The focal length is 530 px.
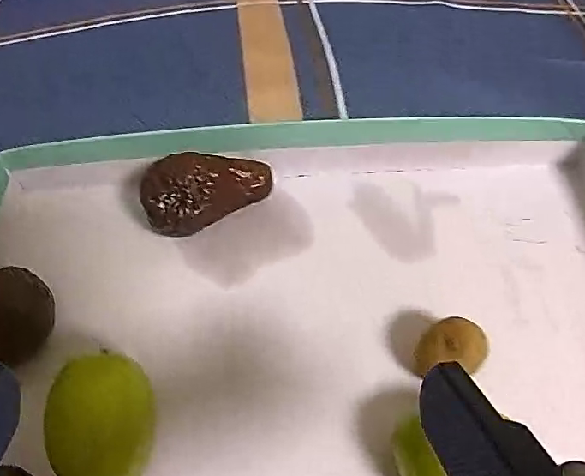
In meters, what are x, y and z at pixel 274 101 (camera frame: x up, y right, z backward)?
(0.068, -0.008, -0.258)

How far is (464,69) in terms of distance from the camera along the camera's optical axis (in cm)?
27.8

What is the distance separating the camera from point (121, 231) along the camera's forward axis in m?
0.227

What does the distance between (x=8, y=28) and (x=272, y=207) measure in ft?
0.814

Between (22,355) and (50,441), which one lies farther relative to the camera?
(22,355)

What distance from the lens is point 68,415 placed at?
0.150 meters

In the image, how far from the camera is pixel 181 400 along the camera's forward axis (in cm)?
18.9

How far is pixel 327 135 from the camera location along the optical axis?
0.226 meters

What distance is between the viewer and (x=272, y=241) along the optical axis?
224mm

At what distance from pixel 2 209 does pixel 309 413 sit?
0.165 metres

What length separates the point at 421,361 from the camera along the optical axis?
18.4 centimetres

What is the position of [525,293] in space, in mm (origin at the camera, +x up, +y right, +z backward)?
(-24, 101, -211)

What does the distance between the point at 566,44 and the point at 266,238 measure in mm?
245

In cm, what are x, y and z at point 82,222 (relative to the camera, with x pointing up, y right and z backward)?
(0.7, -9.7, -22.9)

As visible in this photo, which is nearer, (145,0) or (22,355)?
(22,355)

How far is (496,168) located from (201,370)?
16.6cm

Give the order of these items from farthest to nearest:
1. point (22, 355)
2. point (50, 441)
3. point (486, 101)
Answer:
point (486, 101), point (22, 355), point (50, 441)

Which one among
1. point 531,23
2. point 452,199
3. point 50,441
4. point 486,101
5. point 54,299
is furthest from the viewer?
point 531,23

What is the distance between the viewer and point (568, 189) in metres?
0.239

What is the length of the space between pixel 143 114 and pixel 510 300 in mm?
198

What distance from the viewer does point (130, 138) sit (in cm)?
21.8

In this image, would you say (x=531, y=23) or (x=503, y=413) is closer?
(x=503, y=413)

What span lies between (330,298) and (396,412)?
0.173 feet
